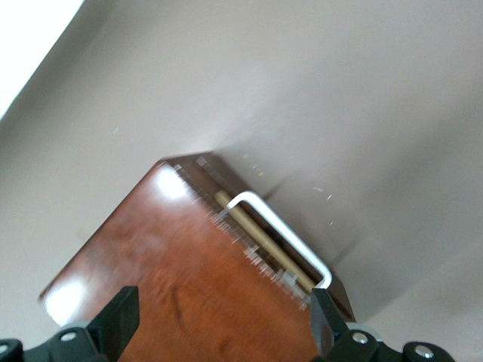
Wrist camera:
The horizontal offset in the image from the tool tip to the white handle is 2 cm right.
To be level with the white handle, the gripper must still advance 21 cm.
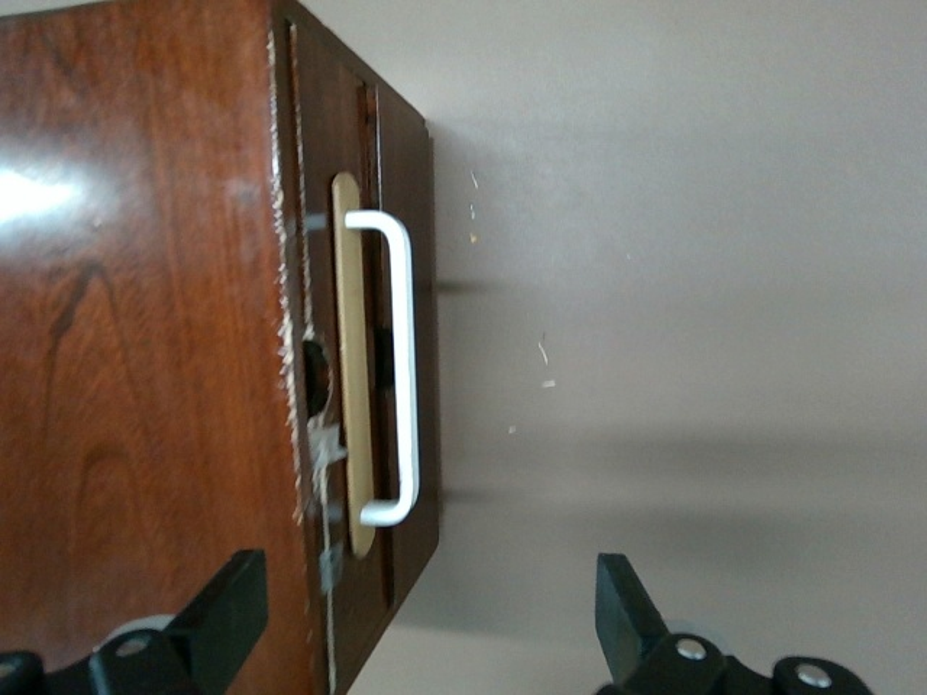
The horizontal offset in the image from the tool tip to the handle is 4 cm left.
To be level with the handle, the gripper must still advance 13 cm.
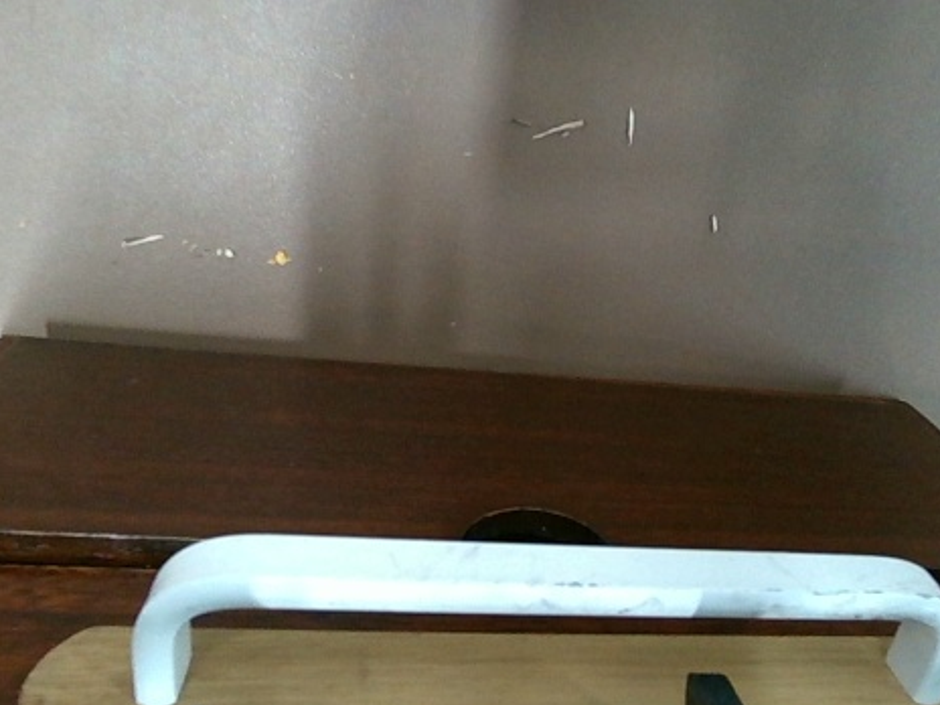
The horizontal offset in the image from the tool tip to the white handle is 4 cm left.
